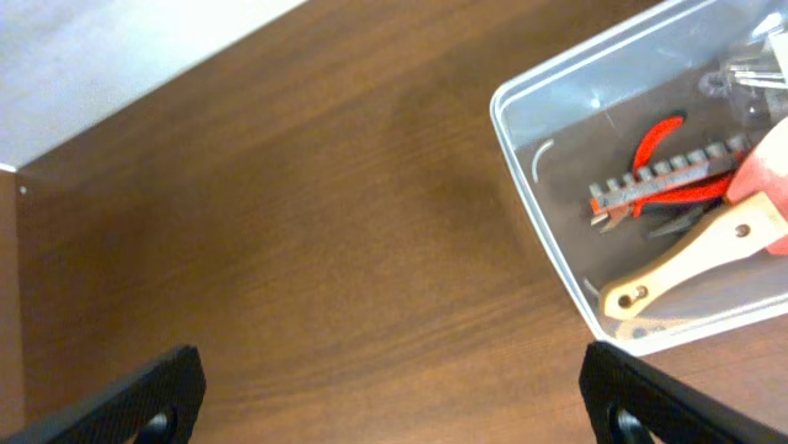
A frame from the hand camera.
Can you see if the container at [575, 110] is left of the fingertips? No
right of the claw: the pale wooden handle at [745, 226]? Yes
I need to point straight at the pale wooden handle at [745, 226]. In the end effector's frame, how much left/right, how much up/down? Move the gripper 24.2 centimetres right and 5.0 centimetres down.
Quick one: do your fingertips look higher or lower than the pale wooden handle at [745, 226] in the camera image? The fingertips are lower in the camera image.
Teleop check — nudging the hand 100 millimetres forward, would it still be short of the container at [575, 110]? Yes
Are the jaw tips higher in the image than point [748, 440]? Yes.
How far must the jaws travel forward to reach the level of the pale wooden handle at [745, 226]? 17.5 centimetres from the fingertips.
